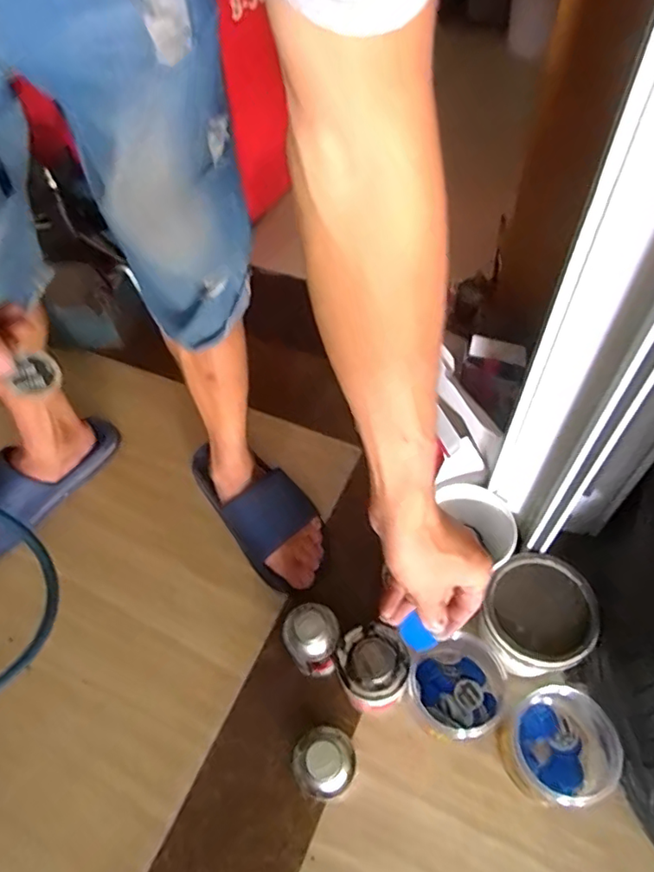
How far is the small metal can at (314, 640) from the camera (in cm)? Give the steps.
Edges: (310, 602), (311, 677)
Physical span ≈ 9.3 cm
Apparent span = √((311 - 310)² + (677 - 602)²) = 75 px
Focal length ≈ 560 px
Depth = focal length · physical span / apparent span = 560 · 9.3 / 75 = 69.4 cm
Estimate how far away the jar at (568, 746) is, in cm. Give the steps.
Edges: (498, 745), (621, 746)
Physical span ≈ 13.9 cm
Apparent span = √((621 - 498)² + (746 - 745)²) = 123 px
Depth = focal length · physical span / apparent span = 560 · 13.9 / 123 = 63.3 cm
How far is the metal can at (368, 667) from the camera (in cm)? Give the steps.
Edges: (373, 622), (373, 710)
Physical span ≈ 10.4 cm
Apparent span = 710 - 622 = 88 px
Depth = focal length · physical span / apparent span = 560 · 10.4 / 88 = 66.2 cm
